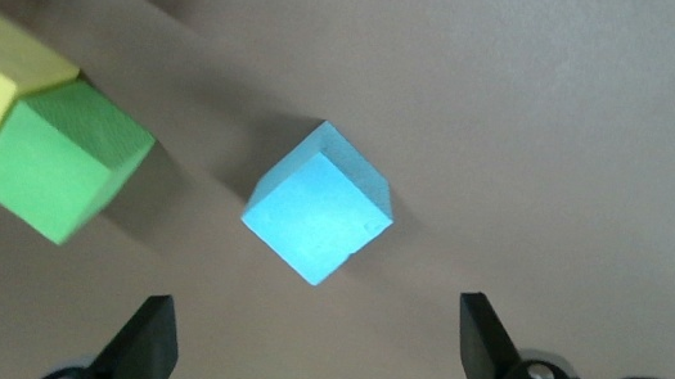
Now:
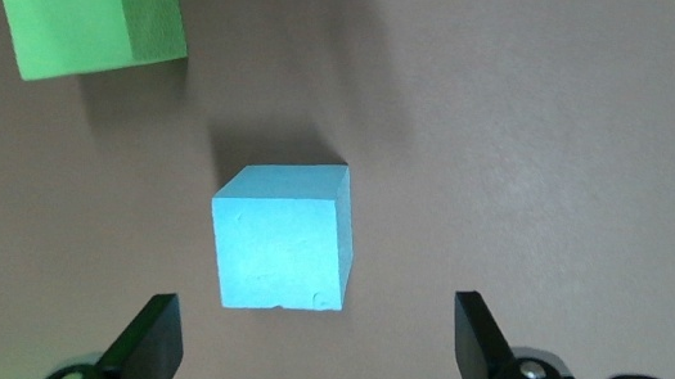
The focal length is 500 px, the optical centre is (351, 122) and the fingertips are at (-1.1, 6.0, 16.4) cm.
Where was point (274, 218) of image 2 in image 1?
[292, 197]
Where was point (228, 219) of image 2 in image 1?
[262, 223]
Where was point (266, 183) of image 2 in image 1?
[274, 178]
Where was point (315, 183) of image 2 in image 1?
[306, 151]
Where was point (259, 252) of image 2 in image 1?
[303, 228]
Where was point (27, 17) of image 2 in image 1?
[24, 200]
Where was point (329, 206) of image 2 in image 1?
[320, 158]
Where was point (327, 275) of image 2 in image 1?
[362, 206]
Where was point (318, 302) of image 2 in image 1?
[372, 229]
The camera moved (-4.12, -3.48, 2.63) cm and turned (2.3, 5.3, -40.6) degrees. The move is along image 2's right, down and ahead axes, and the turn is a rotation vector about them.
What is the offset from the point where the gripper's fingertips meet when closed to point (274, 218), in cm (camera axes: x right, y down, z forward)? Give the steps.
In image 1: (292, 197)
Lens distortion: small
Corrected for the turn = (292, 197) rotated by (-2.3, -5.3, 40.6) degrees = (205, 144)
Parallax in y = 144 - 218 = -74 px
Pixels from centre = 144 - 122 = 22 px
Depth = (focal length * move down - pixels from centre * move ahead) / parallax = (500 * (-3.48) - 22 * 2.63) / (-74) = (-1740 - 57.86) / (-74) = -1797.86 / (-74) = 24.3 cm
Right of the camera = (x - centre x) * depth / focal length = (274 - 351) * 24.3 / 500 = -3.7 cm
Down from the camera = (y - centre y) * depth / focal length = (218 - 122) * 24.3 / 500 = 4.7 cm
Offset = (right, down, depth) - fingertips = (-3.7, 4.7, 24.3) - (-1.1, 6.0, 16.4) = (-2.6, -1.3, 7.9) cm
Between the fingers? no
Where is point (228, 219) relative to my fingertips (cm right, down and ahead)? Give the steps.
In image 1: (262, 223)
Lens distortion: small
Corrected for the turn = (262, 223) rotated by (-2.3, -5.3, 40.6) degrees = (163, 144)
Parallax in y = 144 - 219 = -75 px
Pixels from centre = 144 - 122 = 22 px
Depth = (focal length * move down - pixels from centre * move ahead) / parallax = (500 * (-3.48) - 22 * 2.63) / (-75) = (-1740 - 57.86) / (-75) = -1797.86 / (-75) = 24.0 cm
Right of the camera = (x - centre x) * depth / focal length = (228 - 351) * 24.0 / 500 = -5.9 cm
Down from the camera = (y - centre y) * depth / focal length = (219 - 122) * 24.0 / 500 = 4.7 cm
Offset = (right, down, depth) - fingertips = (-5.9, 4.7, 24.0) - (-1.1, 6.0, 16.4) = (-4.8, -1.3, 7.6) cm
Between the fingers? no
